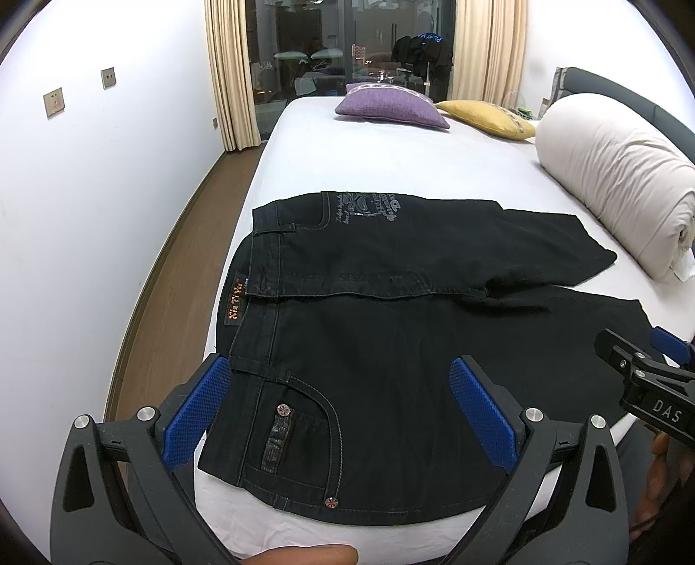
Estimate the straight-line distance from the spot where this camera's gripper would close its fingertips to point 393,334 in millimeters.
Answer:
138

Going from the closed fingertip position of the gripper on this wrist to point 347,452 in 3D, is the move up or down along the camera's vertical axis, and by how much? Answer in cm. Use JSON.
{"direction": "down", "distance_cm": 9.8}

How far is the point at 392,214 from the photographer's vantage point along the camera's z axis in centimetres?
40.2

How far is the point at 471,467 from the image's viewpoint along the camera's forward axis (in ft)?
0.56

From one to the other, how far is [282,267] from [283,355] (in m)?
0.11

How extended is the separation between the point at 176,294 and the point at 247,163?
1538 mm

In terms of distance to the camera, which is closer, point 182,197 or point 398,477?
point 398,477

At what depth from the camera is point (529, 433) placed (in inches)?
2.30

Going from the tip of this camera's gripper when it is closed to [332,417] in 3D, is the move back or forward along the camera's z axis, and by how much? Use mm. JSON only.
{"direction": "forward", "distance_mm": 75}

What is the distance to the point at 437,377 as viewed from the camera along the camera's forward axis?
9.13 inches

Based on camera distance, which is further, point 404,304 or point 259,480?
point 404,304

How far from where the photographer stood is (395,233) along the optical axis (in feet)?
1.22

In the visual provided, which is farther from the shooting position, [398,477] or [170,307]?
[170,307]

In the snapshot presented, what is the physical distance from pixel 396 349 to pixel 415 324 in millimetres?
37

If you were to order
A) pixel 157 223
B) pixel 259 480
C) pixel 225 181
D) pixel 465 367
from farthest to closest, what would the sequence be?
pixel 225 181 → pixel 157 223 → pixel 259 480 → pixel 465 367

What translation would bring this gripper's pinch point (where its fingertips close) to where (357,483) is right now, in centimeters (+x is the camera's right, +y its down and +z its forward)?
(1.1, 11.9, 3.9)

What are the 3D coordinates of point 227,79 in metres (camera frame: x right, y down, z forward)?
(-0.945, -1.685, 1.535)

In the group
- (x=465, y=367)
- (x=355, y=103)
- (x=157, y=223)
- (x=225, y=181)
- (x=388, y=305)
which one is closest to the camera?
(x=465, y=367)

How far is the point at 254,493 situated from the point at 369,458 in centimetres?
10.0

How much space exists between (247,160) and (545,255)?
8.249ft

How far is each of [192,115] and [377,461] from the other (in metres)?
2.18

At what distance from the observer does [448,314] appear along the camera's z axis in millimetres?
277

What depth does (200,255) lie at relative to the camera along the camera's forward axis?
138.6cm

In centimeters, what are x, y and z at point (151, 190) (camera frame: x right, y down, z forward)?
(-109.0, -54.5, 116.1)

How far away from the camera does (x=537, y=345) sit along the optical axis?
251mm

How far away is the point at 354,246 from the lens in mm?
344

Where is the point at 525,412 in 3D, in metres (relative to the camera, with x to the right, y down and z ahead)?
(0.060, 0.041, 0.066)
